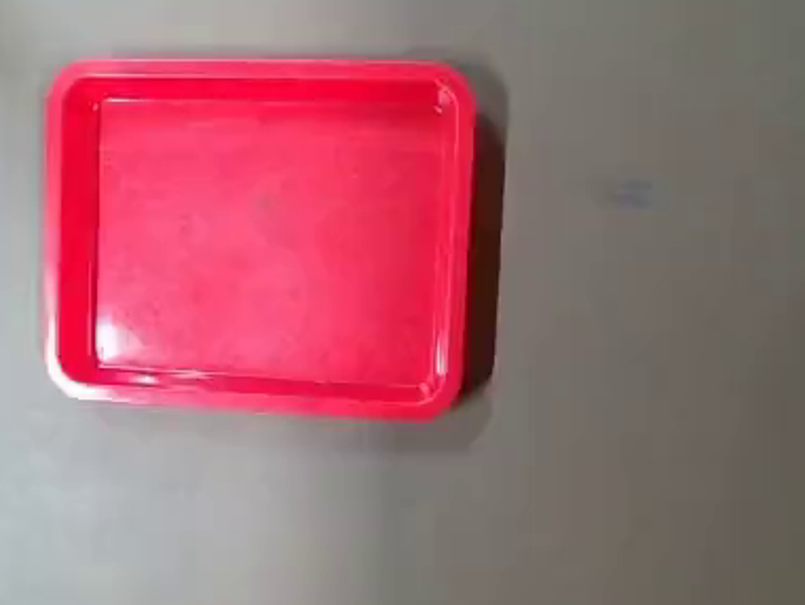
Find the true width of the red tray. I need it in mm. 328 millimetres
Compute the depth of the red tray in camera coordinates. I need it in mm. 647 millimetres
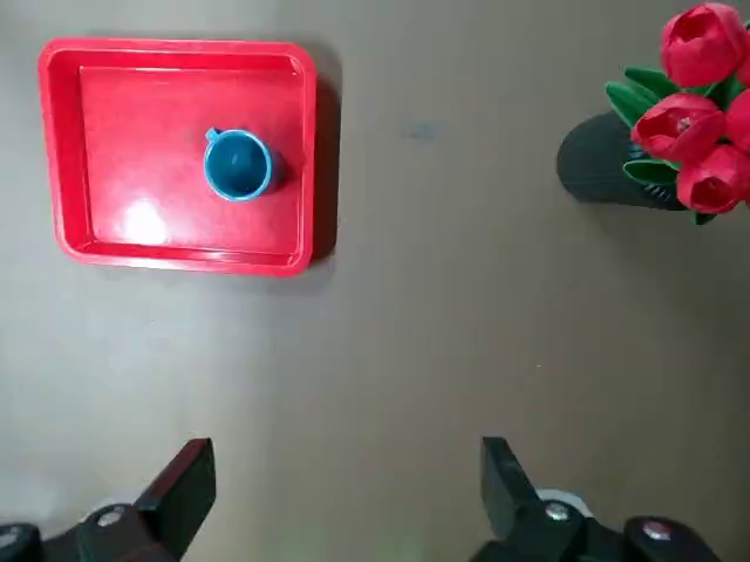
Compute the depth of the blue cup in camera coordinates. I need it in mm. 543 millimetres
